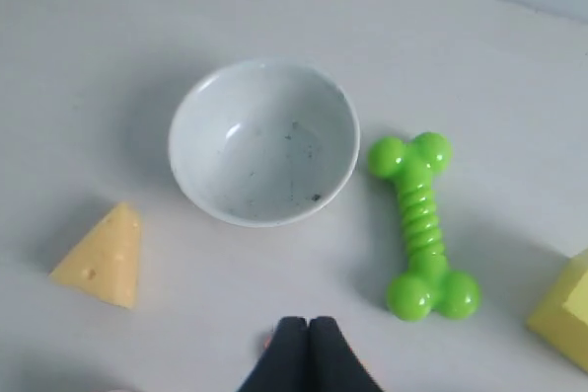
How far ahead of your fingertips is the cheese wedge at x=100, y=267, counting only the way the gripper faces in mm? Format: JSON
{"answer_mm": 188}
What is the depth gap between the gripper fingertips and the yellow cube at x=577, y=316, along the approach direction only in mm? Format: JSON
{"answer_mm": 132}
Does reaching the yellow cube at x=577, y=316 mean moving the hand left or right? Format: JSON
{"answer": "right"}
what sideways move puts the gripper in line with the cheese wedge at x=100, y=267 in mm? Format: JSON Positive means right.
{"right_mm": -132}
